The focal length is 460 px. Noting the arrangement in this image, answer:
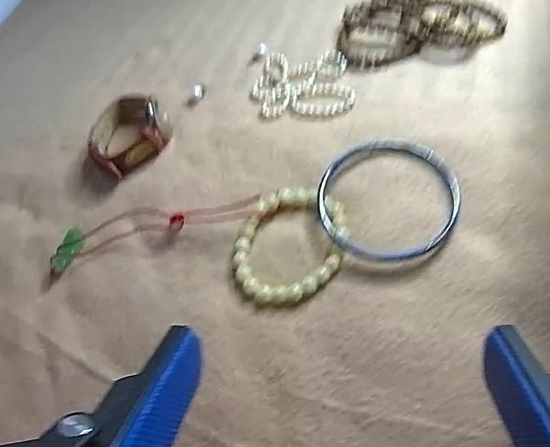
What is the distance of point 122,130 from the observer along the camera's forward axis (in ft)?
1.03

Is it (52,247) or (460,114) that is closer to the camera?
(460,114)

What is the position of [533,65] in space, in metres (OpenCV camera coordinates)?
(0.160, -0.100, 0.245)

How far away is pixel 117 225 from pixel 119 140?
0.236 feet

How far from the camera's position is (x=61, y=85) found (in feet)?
1.23

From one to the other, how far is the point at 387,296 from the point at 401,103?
0.389ft

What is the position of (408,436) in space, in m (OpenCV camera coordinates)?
(0.053, 0.089, 0.171)

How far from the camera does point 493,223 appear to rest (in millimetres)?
204

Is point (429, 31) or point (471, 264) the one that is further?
point (429, 31)

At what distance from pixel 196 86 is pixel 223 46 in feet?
0.14

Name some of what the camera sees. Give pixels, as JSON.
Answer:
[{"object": "silver bangle", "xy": [390, 202]}, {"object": "pale bead bracelet", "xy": [289, 247]}]

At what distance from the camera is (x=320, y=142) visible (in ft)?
0.85

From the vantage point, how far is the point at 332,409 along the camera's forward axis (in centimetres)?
18.6

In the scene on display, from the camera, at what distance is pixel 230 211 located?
0.25m

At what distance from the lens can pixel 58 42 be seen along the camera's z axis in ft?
1.38

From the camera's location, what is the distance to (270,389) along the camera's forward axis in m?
0.20

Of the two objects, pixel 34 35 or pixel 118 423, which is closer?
pixel 118 423

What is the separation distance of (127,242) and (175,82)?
0.13 metres
